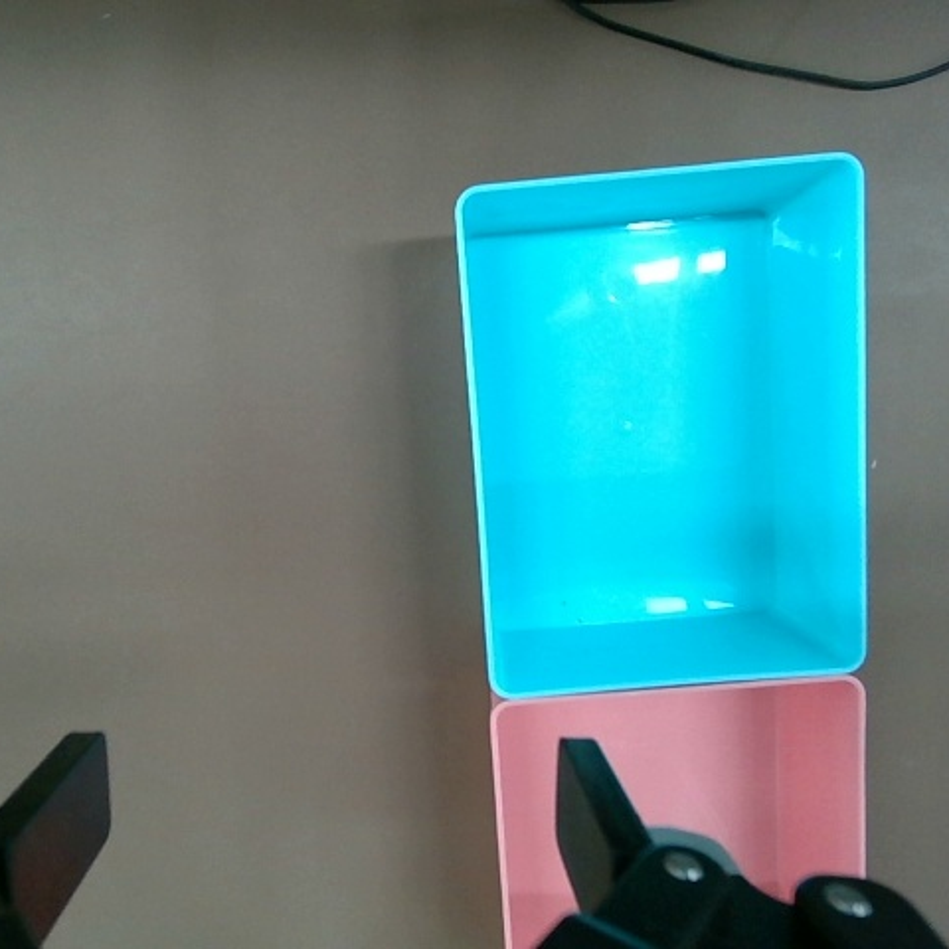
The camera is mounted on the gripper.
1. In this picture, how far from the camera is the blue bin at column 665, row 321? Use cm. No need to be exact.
56
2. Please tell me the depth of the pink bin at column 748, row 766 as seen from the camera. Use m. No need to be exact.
0.60
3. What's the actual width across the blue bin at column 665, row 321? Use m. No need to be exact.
0.25
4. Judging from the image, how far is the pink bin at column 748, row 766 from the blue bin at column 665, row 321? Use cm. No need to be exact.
35
